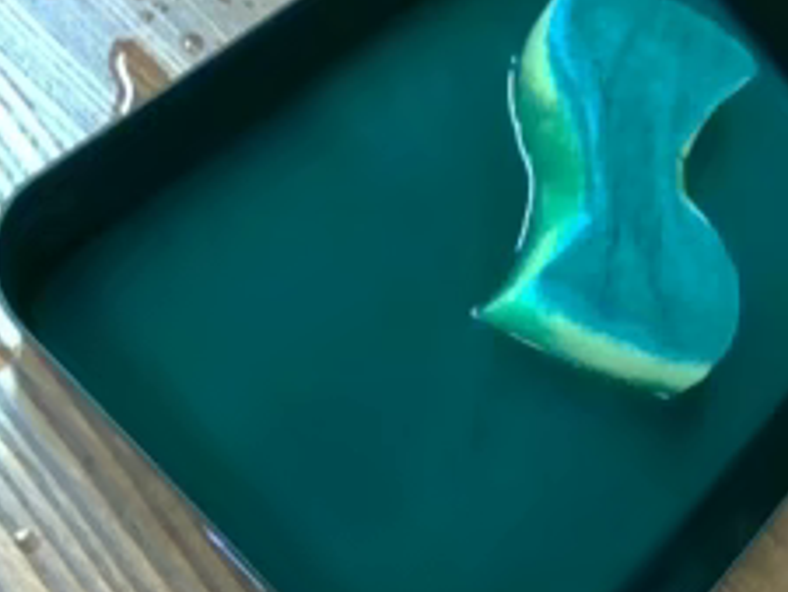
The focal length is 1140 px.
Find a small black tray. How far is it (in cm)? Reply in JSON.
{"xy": [488, 513], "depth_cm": 32.0}
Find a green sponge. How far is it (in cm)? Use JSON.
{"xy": [621, 299], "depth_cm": 31.6}
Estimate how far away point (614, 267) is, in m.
0.317
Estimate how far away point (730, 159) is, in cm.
37.4
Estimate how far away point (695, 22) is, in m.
0.343
